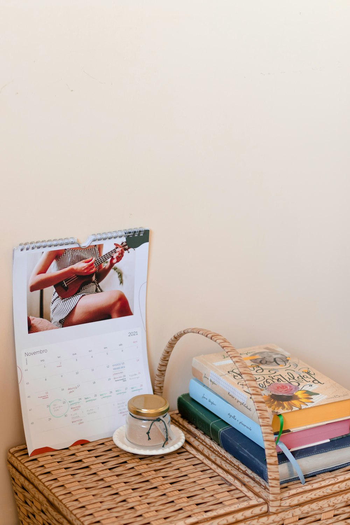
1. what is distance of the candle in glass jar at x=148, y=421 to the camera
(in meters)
~1.039 meters
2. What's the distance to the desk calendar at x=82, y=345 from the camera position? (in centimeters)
~109.9 centimeters
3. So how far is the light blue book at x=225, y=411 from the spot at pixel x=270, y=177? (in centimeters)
~39.0 centimeters
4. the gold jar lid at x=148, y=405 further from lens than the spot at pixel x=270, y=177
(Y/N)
N
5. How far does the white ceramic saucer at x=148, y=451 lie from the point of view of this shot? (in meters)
~1.037 meters
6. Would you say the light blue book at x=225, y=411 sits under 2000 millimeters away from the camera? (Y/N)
Y
